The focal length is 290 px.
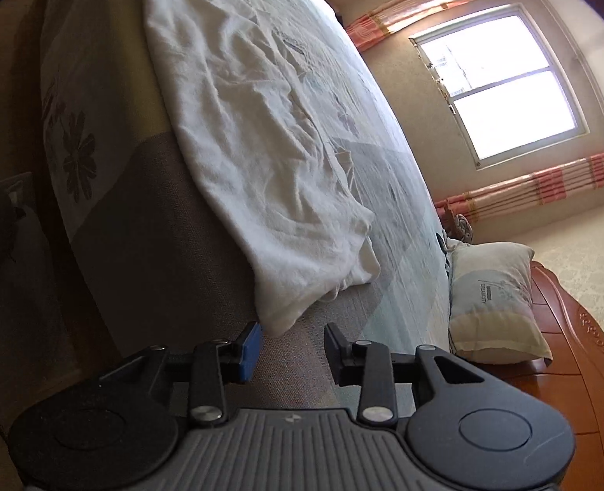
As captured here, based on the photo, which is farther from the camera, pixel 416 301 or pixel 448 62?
pixel 448 62

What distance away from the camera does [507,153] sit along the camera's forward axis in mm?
2073

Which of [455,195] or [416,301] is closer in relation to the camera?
[416,301]

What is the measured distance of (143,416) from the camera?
0.159 feet

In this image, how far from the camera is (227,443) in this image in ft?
0.150

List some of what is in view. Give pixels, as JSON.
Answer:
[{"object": "wooden headboard", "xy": [575, 346]}]

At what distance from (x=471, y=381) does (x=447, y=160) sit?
8.884 feet

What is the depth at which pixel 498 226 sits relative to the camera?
2211 mm

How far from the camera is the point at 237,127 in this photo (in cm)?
23.2

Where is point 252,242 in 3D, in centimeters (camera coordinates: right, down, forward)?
(-3.5, -0.2, 20.3)

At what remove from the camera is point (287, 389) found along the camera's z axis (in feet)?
0.645

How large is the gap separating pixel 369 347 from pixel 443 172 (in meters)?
2.687

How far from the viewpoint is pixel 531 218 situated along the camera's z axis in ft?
6.648

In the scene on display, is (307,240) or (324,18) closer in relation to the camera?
(307,240)

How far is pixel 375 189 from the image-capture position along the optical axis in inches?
20.61

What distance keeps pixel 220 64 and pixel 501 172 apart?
270.6 cm

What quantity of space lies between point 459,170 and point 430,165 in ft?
0.908

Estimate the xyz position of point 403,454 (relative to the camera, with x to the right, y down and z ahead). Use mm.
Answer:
(20, 40, 42)
